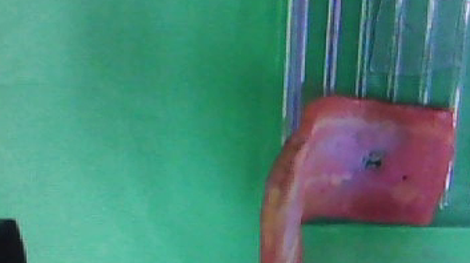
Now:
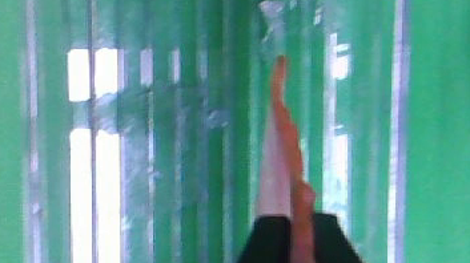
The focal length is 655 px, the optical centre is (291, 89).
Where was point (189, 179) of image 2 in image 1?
[444, 39]
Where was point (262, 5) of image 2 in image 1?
out of view
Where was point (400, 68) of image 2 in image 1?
out of view
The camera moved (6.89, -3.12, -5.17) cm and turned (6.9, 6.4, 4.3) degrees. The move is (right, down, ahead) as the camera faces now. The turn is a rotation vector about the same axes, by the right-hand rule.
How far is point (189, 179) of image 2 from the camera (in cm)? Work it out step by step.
Same point in image 1: (444, 39)
Lens distortion: small
Corrected for the turn = (444, 39) rotated by (-6.9, -6.4, -4.3) degrees = (367, 110)
Parallax in x = 367 - 189 = 178 px
Pixels from centre = 367 - 291 = 76 px
Depth = (focal length * move right - pixels from centre * move ahead) / parallax = (655 * 6.89 - 76 * (-5.17)) / 178 = (4512.95 - (-392.92)) / 178 = 4905.87 / 178 = 27.6 cm
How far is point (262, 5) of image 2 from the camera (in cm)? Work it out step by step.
Same point in image 1: out of view, so can't triangulate
Estimated depth ~ 27.4 cm
